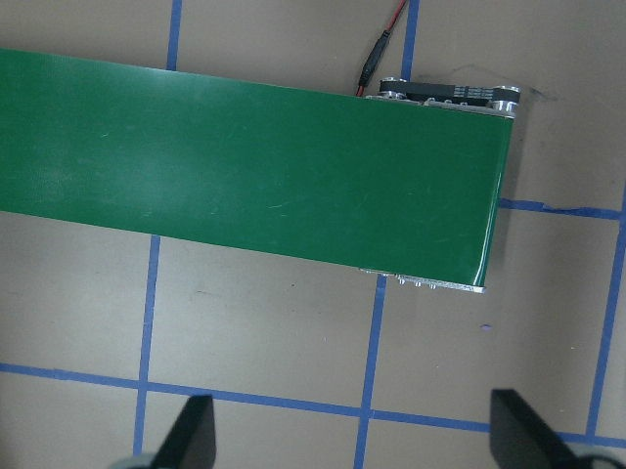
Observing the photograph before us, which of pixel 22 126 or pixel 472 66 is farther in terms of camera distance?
pixel 472 66

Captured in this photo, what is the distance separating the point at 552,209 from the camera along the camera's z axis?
465 mm

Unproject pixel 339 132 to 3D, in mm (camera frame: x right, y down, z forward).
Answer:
(19, -88, 402)

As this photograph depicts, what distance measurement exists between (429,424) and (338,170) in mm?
293

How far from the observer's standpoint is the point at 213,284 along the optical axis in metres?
0.486

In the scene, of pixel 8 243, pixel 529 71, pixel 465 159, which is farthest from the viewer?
pixel 8 243

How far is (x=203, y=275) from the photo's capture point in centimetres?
48.6

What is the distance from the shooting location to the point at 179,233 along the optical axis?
0.415 metres

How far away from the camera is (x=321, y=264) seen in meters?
0.479

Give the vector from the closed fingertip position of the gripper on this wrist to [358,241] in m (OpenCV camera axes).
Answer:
(0.025, -0.051, 0.249)

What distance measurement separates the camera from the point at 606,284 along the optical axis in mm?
467

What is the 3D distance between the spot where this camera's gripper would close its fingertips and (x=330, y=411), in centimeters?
35.7

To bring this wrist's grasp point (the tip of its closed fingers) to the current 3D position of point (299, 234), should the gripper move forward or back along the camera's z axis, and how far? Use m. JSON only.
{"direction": "forward", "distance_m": 0.251}

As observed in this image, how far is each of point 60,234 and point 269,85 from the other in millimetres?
285

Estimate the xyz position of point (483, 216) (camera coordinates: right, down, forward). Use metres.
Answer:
(0.146, -0.013, 0.401)

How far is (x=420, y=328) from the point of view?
479 mm

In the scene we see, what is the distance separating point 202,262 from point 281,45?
0.793ft

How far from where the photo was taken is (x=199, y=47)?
0.470 meters

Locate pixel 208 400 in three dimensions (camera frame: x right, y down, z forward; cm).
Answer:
(-3.5, 5.3, 14.2)

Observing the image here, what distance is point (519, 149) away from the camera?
1.517ft

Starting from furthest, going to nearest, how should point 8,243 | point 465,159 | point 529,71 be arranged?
point 8,243 > point 529,71 > point 465,159

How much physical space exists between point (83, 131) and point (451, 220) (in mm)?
344

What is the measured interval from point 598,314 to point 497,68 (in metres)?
0.275

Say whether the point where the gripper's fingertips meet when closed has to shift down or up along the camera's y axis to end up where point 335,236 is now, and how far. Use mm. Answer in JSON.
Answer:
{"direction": "up", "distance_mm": 55}

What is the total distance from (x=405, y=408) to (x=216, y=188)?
0.306 metres

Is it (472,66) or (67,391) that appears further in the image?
(67,391)
